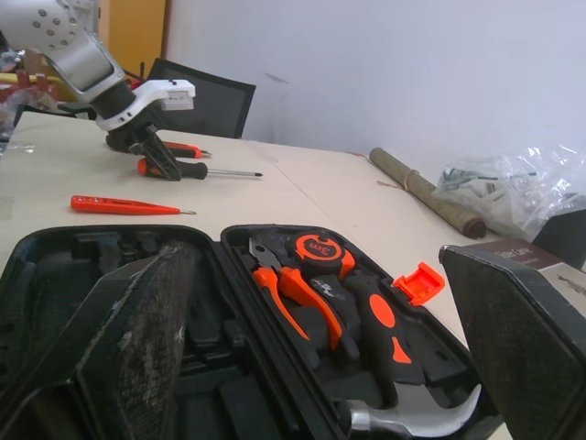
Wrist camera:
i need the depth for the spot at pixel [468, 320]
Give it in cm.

8.5 cm

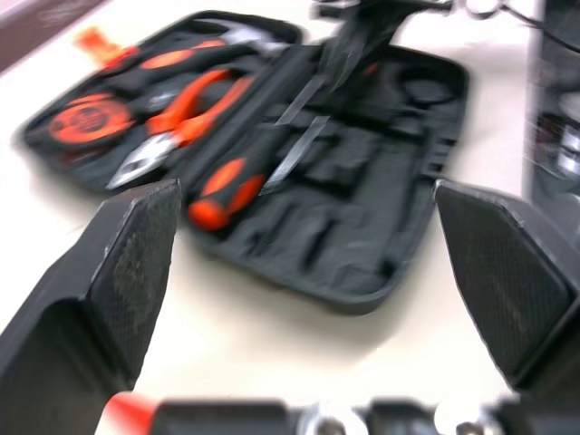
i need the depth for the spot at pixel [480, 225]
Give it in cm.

7.7 cm

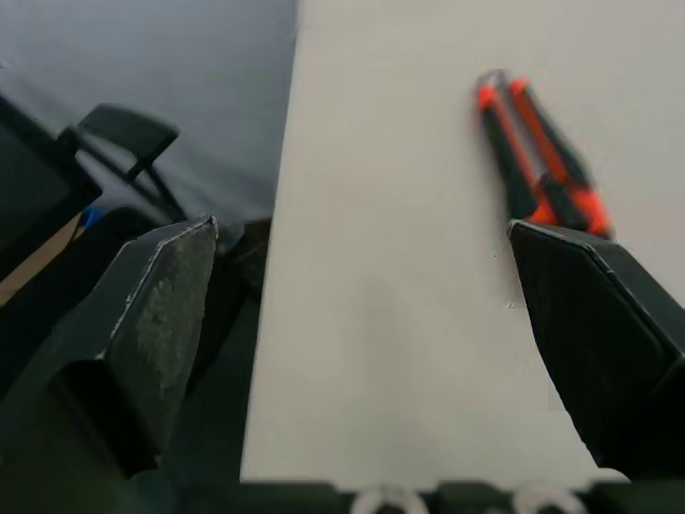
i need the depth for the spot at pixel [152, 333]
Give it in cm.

6.5 cm

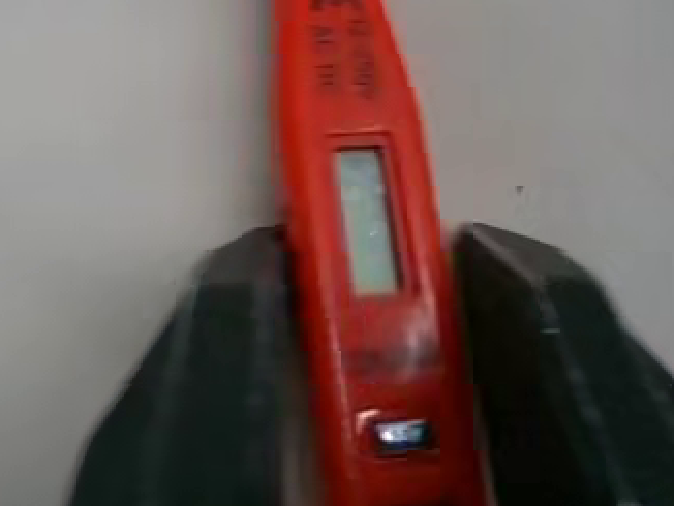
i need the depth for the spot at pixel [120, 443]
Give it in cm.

6.5 cm

